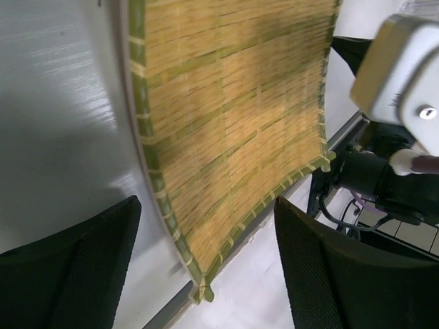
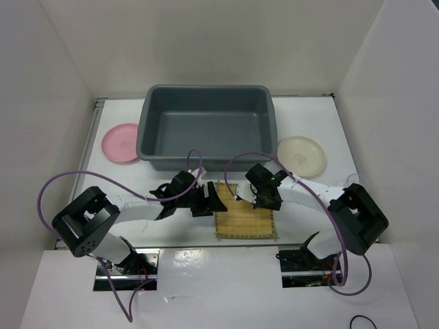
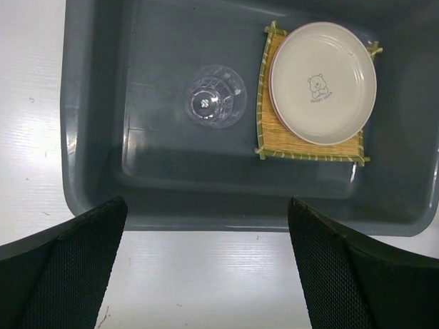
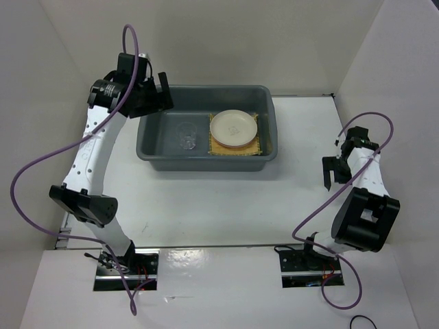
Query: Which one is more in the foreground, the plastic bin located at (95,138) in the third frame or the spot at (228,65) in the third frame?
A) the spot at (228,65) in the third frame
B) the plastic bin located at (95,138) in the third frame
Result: B) the plastic bin located at (95,138) in the third frame
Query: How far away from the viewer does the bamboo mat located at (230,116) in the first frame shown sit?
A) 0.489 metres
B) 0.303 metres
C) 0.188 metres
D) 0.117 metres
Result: C) 0.188 metres
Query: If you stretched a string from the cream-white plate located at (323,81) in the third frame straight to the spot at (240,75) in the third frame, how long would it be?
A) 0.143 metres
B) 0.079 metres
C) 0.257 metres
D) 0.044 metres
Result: A) 0.143 metres
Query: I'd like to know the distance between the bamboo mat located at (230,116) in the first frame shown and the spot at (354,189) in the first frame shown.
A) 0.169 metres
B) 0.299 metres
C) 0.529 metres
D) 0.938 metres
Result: B) 0.299 metres
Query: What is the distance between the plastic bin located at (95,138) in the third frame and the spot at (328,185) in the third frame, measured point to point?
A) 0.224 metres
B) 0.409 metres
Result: B) 0.409 metres
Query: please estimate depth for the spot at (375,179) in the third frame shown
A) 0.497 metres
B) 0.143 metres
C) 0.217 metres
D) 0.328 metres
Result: A) 0.497 metres
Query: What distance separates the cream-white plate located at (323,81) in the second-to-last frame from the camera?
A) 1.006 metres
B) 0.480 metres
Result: B) 0.480 metres
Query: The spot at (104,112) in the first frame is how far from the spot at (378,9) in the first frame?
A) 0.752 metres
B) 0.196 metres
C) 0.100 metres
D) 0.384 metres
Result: D) 0.384 metres
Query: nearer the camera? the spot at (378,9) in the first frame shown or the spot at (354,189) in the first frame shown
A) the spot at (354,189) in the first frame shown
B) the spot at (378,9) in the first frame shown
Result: B) the spot at (378,9) in the first frame shown
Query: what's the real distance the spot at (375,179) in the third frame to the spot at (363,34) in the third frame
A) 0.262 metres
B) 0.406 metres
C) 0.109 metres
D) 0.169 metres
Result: A) 0.262 metres
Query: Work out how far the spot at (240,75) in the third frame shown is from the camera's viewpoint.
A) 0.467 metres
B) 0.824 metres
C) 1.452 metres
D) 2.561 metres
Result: A) 0.467 metres
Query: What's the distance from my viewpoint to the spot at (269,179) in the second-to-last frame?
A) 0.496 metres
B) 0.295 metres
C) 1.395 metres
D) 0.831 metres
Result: A) 0.496 metres
